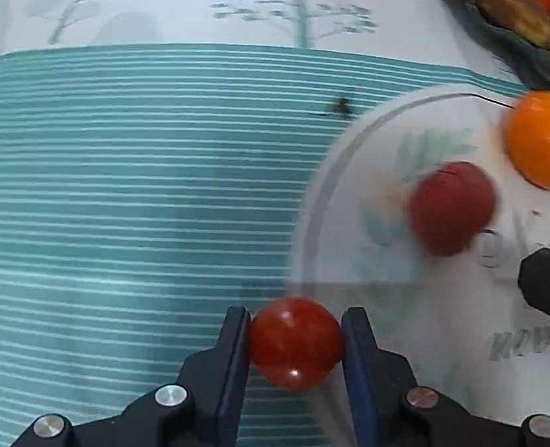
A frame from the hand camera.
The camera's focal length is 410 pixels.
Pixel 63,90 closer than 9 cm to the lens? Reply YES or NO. NO.
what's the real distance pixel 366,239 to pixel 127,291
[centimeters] 8.7 cm.
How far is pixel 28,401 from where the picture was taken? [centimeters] 11.3 cm.
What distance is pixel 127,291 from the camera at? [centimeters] 13.1 cm.
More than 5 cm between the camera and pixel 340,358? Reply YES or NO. YES.
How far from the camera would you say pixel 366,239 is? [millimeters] 146 mm.
